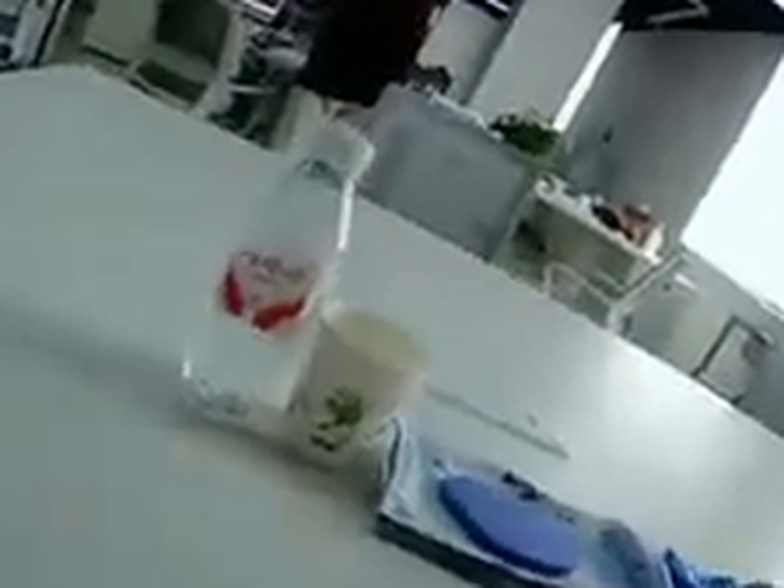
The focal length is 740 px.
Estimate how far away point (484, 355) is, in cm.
76.3
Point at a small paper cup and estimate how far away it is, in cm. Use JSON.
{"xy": [369, 365], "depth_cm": 39.3}
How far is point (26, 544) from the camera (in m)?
0.27
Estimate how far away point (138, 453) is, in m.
0.36
